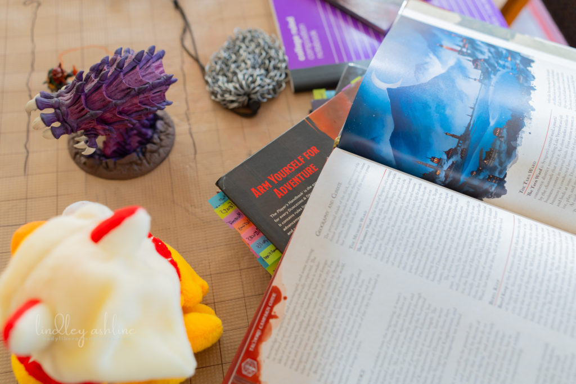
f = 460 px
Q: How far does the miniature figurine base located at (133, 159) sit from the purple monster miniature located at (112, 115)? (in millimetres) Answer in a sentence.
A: The direct distance between the purple monster miniature located at (112, 115) and the miniature figurine base located at (133, 159) works out to 78 mm.
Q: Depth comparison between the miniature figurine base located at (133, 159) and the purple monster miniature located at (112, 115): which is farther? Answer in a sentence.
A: Seen from the camera, of the miniature figurine base located at (133, 159) and the purple monster miniature located at (112, 115) the further one is the miniature figurine base.
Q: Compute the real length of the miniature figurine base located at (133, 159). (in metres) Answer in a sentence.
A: The length of the miniature figurine base located at (133, 159) is about 0.086 m.
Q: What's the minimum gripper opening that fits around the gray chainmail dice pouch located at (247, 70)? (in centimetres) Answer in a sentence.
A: The estimated width of the gray chainmail dice pouch located at (247, 70) is 8.1 cm.
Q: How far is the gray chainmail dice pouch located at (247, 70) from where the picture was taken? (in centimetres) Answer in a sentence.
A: In this image, the depth of the gray chainmail dice pouch located at (247, 70) is roughly 43.2 cm.
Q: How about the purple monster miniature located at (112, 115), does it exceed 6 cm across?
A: Yes.
